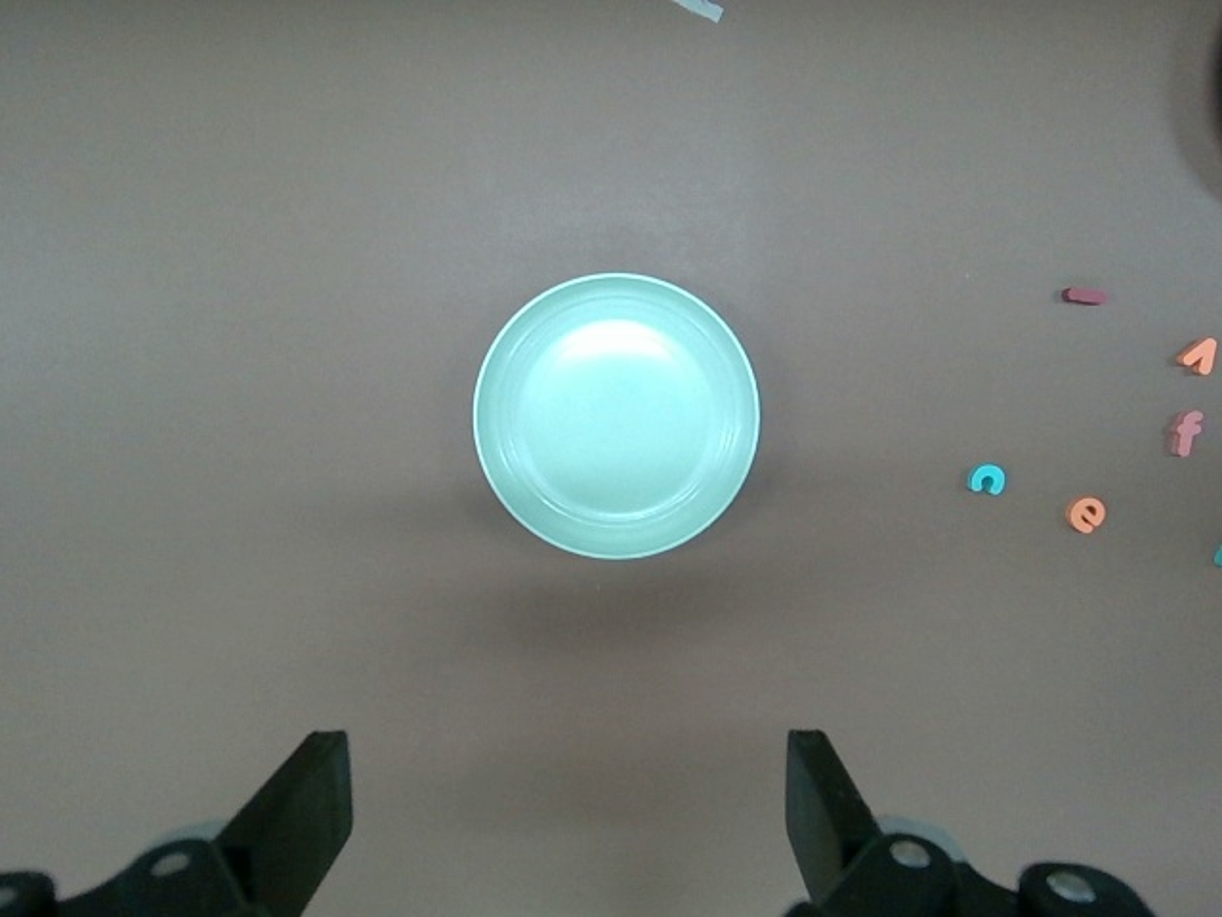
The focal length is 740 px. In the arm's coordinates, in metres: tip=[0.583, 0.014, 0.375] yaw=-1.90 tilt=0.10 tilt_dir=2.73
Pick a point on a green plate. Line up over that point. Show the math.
Green plate: pixel (615, 417)
Spot straight below the gripper: (606, 455)
Offset right in the picture ≈ 0.008 m
Offset up in the picture ≈ 0.027 m
Picture right, in the arm's axes = (cos(yaw), sin(yaw)) = (cos(-1.90), sin(-1.90)) = (-0.323, -0.946)
Picture up, in the arm's axes = (-sin(yaw), cos(yaw)) = (0.946, -0.323)
Move = offset right · picture right + offset up · picture up = 0.008 · (-0.323, -0.946) + 0.027 · (0.946, -0.323) = (0.023, -0.016) m
Target = tip + move = (0.583, 0.014) + (0.023, -0.016) = (0.606, -0.002) m
Length of the move = √(0.023² + (-0.016)²) = 0.028 m
Lined up before the move (within 0.02 m)? 0.028 ≥ 0.02, so no
